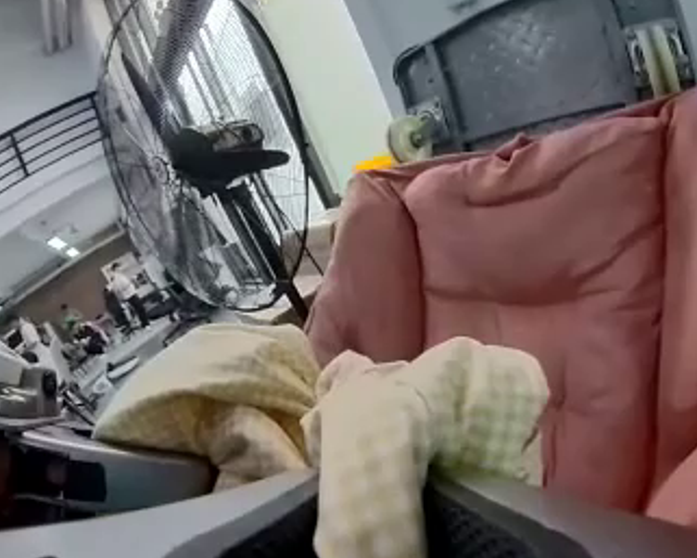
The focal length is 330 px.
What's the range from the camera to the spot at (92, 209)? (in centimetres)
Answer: 414.6
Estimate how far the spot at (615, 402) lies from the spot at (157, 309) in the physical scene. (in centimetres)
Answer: 448.7
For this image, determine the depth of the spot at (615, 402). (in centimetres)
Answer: 29.1
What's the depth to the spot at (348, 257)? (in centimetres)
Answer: 55.7
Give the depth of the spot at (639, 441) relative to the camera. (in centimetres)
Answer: 25.8
